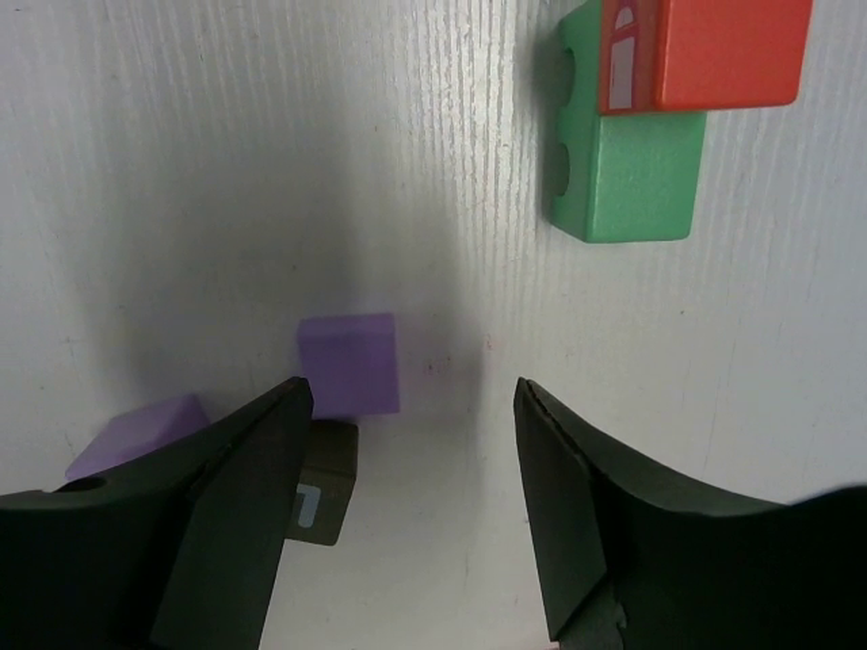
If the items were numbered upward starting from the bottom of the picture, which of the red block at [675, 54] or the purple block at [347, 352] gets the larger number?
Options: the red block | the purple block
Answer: the red block
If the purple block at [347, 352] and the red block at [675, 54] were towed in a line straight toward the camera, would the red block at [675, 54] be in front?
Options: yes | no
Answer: yes
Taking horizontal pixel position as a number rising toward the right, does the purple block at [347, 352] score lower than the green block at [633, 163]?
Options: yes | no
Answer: yes
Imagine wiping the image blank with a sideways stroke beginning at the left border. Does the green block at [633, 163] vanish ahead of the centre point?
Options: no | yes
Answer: no
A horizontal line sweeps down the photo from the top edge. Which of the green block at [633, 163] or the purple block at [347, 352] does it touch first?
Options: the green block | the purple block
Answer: the green block
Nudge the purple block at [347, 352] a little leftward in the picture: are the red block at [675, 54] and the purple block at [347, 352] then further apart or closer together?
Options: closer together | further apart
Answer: further apart
